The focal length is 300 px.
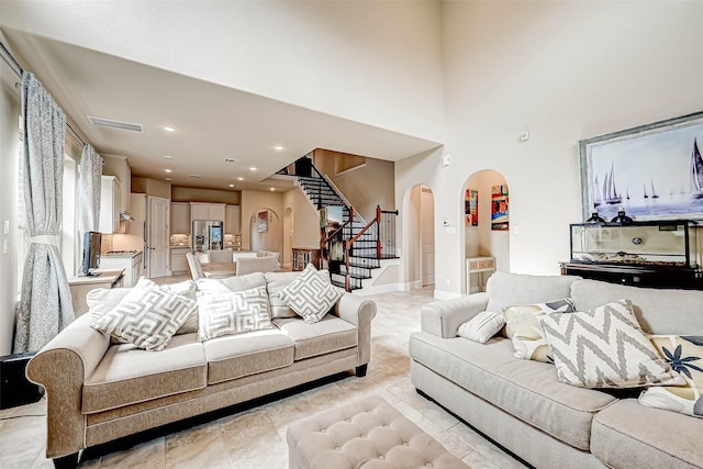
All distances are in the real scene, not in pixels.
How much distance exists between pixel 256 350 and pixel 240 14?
365 cm

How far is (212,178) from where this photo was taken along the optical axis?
8211mm

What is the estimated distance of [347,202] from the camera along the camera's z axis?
8922mm

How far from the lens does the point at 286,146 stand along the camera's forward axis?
213 inches

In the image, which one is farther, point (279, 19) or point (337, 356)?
point (279, 19)

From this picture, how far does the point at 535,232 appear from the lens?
4297 mm

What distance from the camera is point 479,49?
5.05 m

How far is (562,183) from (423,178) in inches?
97.8

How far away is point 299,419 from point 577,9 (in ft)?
18.4

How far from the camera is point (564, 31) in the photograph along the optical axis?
13.0ft

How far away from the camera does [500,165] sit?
4.71m

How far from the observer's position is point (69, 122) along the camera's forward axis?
13.3 feet

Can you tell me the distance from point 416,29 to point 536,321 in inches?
209

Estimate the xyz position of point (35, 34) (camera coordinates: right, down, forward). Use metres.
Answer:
(-2.60, -1.64, 2.43)

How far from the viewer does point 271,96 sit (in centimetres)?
358

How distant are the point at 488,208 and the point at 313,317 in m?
5.17

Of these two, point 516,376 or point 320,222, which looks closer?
point 516,376

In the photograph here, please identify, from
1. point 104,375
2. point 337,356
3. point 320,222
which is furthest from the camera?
point 320,222

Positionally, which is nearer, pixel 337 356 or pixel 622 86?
pixel 337 356

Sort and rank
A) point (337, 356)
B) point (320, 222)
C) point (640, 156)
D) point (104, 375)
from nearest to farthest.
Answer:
point (104, 375)
point (337, 356)
point (640, 156)
point (320, 222)

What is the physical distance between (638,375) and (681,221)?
8.79ft

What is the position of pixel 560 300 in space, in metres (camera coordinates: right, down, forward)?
(1.45, 0.46, 2.04)

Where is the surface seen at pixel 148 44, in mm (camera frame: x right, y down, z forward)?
(-1971, -1848, 2871)
